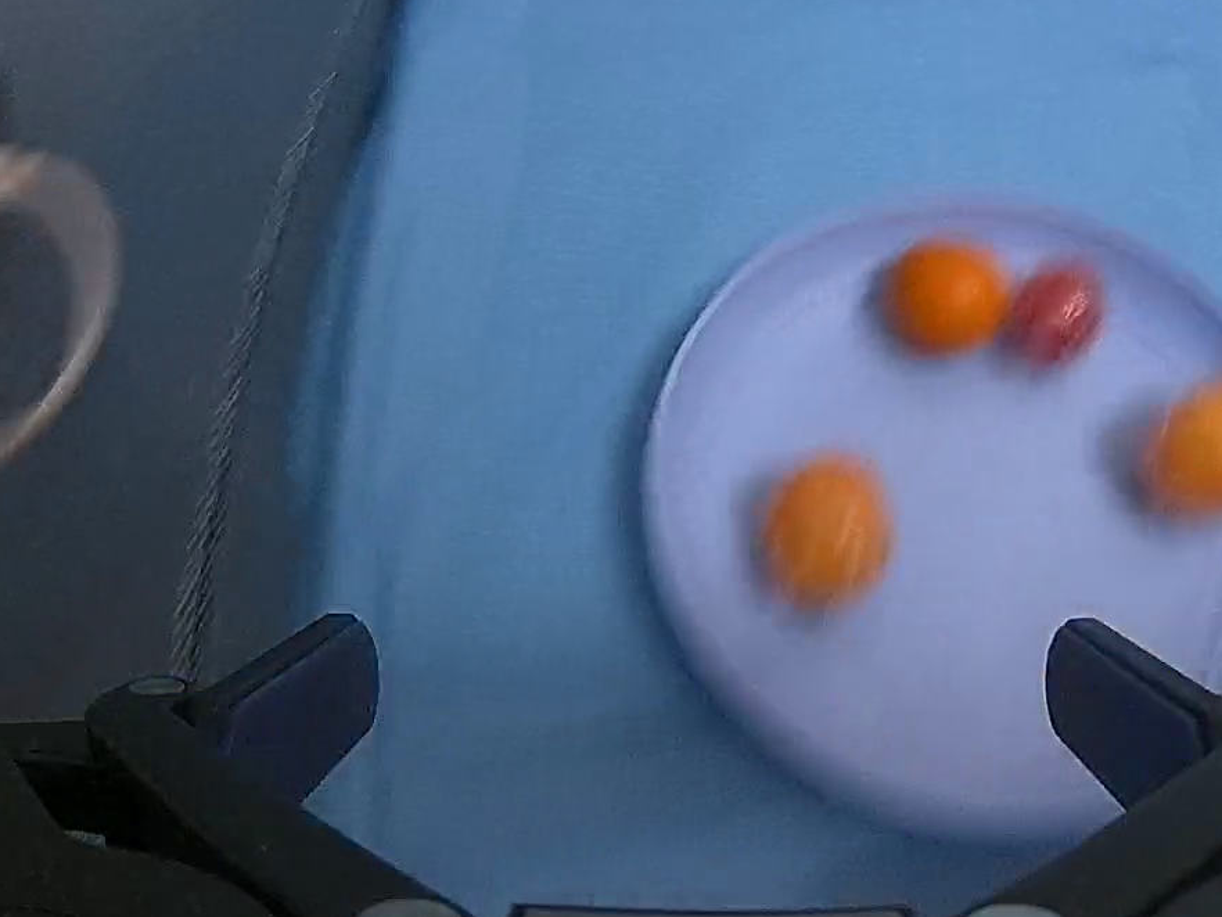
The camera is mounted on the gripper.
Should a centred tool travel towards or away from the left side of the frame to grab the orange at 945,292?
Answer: away from
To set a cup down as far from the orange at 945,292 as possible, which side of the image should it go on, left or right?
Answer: left
